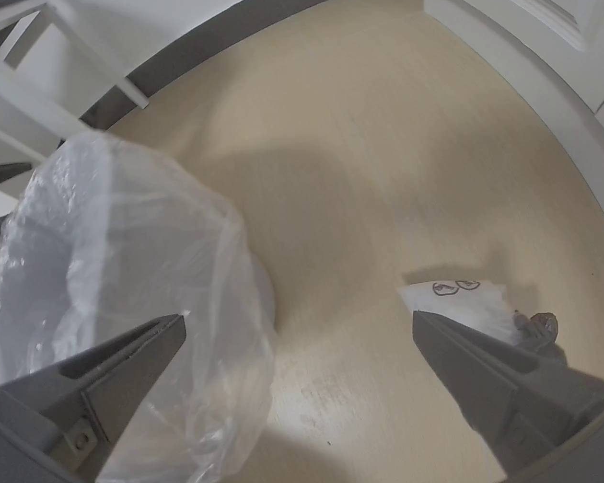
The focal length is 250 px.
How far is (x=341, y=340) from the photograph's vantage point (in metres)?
0.279

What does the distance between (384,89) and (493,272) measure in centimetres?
30.6

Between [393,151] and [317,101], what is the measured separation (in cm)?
16.2

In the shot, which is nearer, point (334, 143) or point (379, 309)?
point (379, 309)

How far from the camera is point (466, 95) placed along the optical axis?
0.292 meters

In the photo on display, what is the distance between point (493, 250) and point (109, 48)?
868 mm

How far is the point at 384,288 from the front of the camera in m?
0.278

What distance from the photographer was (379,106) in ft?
1.094

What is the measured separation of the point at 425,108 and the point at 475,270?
23.6cm

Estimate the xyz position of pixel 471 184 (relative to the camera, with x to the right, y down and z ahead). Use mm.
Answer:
(213, -63, 269)

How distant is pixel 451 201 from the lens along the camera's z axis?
27.4 centimetres

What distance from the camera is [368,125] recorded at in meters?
0.332

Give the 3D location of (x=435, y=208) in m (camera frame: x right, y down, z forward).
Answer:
(0.161, -0.035, 0.279)

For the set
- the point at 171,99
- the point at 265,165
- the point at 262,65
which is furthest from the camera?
the point at 171,99

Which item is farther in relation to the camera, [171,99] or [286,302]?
[171,99]

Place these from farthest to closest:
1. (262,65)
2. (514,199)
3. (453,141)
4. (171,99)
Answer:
(171,99), (262,65), (453,141), (514,199)

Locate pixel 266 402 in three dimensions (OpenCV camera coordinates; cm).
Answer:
(-4.2, 20.0, 28.5)

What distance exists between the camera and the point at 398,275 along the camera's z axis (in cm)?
27.7

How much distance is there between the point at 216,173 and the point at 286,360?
12.16 inches

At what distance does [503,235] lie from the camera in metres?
0.245

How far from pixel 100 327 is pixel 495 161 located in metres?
0.403

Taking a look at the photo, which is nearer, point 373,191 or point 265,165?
point 373,191

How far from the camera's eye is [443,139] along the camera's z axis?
0.292 metres
